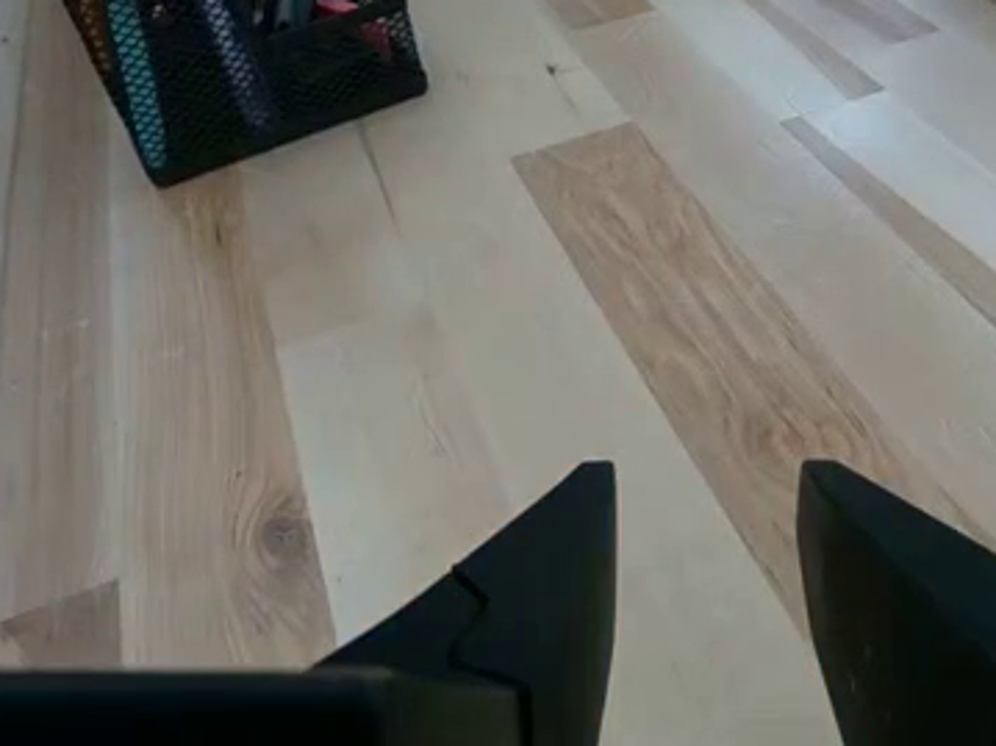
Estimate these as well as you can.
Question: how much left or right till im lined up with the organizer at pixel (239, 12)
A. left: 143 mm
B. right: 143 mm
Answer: A. left: 143 mm

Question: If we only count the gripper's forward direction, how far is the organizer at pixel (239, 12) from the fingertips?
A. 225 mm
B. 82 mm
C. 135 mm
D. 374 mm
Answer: A. 225 mm

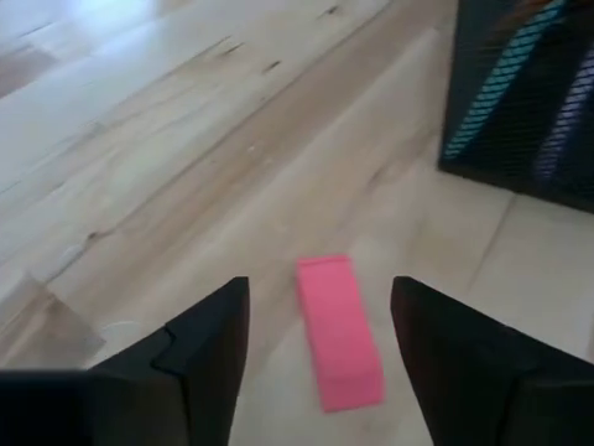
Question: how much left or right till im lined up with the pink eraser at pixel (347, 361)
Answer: right: 9 mm

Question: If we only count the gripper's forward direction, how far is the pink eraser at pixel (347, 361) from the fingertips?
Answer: 11 mm

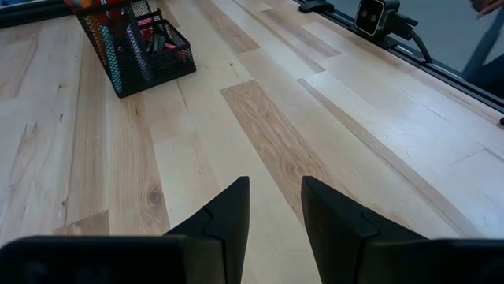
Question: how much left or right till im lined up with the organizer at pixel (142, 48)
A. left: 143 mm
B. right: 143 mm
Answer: A. left: 143 mm

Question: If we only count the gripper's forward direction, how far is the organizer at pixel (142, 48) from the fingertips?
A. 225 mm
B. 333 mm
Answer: A. 225 mm

